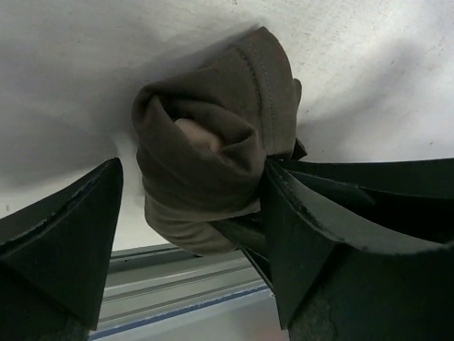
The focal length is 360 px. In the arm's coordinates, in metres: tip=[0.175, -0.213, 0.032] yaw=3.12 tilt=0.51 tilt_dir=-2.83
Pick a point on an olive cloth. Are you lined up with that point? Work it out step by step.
Olive cloth: pixel (208, 123)
Going straight down, the gripper lands at: (191, 165)
Offset right in the image ≈ 0.005 m
Offset up in the image ≈ 0.024 m
Image right, in the arm's axes = (cos(yaw), sin(yaw)) = (cos(3.12), sin(3.12)) = (-1.000, 0.022)
Image up, in the arm's axes = (-sin(yaw), cos(yaw)) = (-0.022, -1.000)
Move = offset right × image right + offset up × image up = 0.005 × (-1.000, 0.022) + 0.024 × (-0.022, -1.000) = (-0.006, -0.024) m
New position = tip + move = (0.175, -0.213) + (-0.006, -0.024) = (0.169, -0.237) m
Distance to move = √((-0.006)² + (-0.024)²) = 0.025 m
Lined up (within 0.02 m)? 0.025 ≥ 0.02, so no
